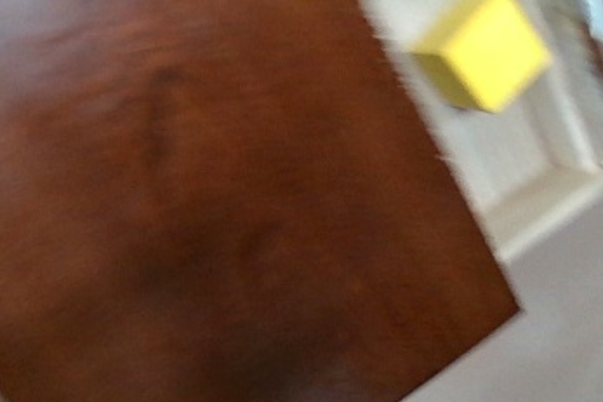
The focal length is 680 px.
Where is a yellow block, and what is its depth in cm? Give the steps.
Position in the image: (483, 51)
Edge pixels: (447, 12), (520, 93)
Size in the image = √((520 − 447)² + (93 − 12)²) = 109 px
Actual size ≈ 6.6 cm
Depth = focal length × actual size ÷ size in the image = 680 × 6.6 ÷ 109 = 41.2 cm
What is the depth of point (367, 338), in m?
0.37
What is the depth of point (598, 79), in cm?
38.8
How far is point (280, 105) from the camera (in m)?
0.32
